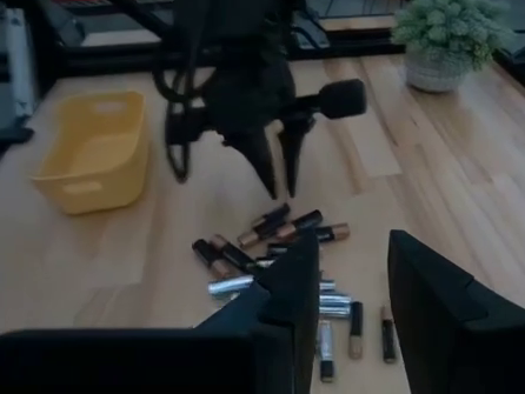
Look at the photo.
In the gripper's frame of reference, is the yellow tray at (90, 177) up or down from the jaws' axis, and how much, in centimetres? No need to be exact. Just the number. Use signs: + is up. -6
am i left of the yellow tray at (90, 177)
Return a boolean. false
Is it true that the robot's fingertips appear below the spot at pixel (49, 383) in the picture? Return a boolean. false
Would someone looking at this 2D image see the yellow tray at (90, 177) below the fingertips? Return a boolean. false
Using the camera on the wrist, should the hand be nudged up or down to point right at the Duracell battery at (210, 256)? down
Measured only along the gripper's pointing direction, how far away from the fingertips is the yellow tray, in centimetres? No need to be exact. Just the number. 24
